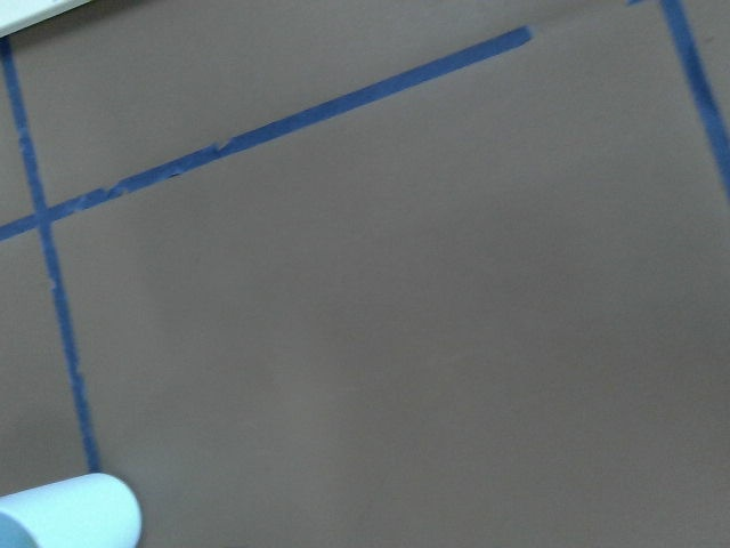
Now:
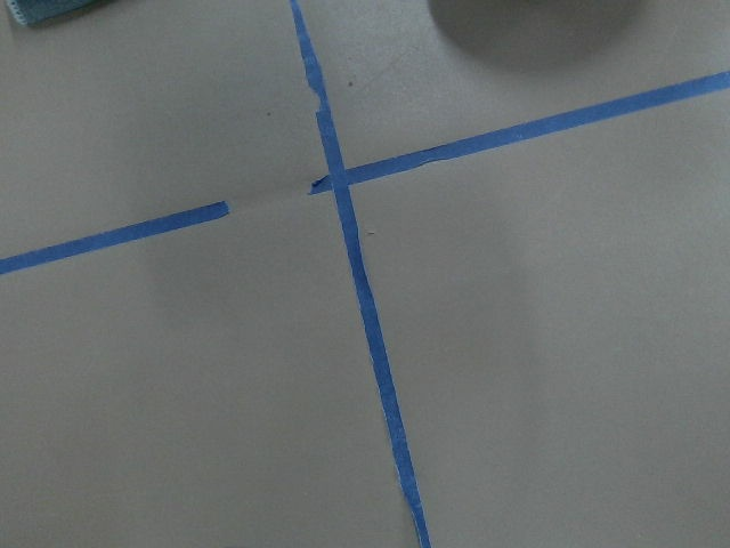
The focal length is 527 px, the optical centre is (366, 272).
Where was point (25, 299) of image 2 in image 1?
[306, 158]
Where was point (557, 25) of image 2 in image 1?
out of view
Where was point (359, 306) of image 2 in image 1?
[702, 124]
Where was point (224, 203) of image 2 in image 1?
[524, 29]
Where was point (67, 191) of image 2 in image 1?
[343, 38]
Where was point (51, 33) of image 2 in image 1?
out of view
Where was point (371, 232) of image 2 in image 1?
[709, 38]
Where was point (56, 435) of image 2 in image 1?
[352, 299]
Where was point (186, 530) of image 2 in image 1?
[511, 392]
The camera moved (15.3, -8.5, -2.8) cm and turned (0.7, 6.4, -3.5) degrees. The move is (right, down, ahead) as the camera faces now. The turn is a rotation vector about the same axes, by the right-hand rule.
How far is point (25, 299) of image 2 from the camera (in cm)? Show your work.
In image 1: (306, 158)
Lens distortion: small
Corrected for the turn = (306, 158) rotated by (-0.7, -6.4, 3.5) degrees = (253, 157)
Disparity in x = 253 − 25 = 228 px
Pixels from centre = 253 − 366 = -113 px
Depth = (focal length × move right − pixels from centre × move ahead) / disparity = (527 × 15.3 − (-113) × (-2.8)) / 228 = (8063.1 − 316.4) / 228 = 7746.7 / 228 = 34.0 cm
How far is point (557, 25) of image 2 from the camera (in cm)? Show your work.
In image 1: out of view, so can't triangulate
Estimated depth ≈ 32.2 cm
